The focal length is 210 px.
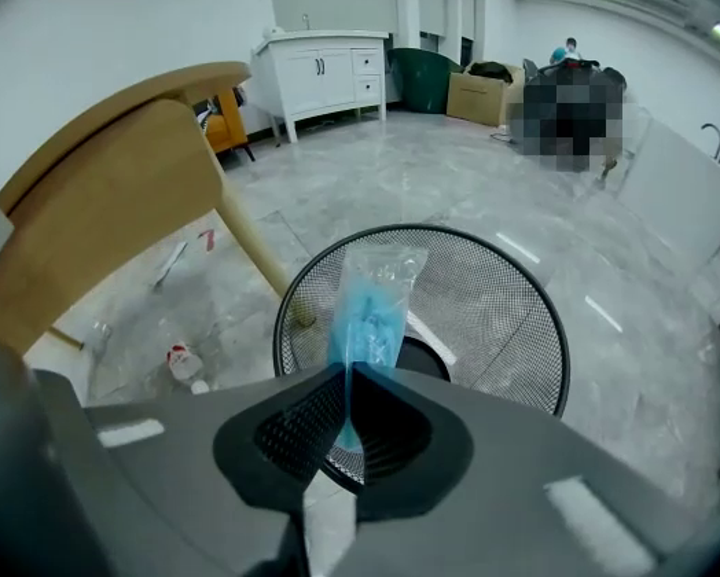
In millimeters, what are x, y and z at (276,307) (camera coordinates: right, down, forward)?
(-200, 47, 484)

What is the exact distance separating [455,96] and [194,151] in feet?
8.263

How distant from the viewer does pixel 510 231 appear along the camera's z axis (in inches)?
23.12

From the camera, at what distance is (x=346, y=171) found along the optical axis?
90.9 cm

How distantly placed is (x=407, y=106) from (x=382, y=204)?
220.2 centimetres

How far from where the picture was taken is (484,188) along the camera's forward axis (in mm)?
752

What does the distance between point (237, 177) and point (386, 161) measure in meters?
0.887

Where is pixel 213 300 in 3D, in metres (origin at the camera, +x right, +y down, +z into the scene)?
(-0.400, 0.040, 0.503)

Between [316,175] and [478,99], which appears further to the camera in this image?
[478,99]

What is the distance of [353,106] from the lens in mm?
1385

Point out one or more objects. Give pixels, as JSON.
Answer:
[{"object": "round black mesh trash bin", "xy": [521, 329]}]

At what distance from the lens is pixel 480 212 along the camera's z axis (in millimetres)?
655

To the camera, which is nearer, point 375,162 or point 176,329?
point 176,329

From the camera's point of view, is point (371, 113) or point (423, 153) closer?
point (423, 153)

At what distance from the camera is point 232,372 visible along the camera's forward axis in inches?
15.45

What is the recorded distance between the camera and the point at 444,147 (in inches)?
41.94

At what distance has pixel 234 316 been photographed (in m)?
0.472

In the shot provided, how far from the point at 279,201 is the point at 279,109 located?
108.4 cm
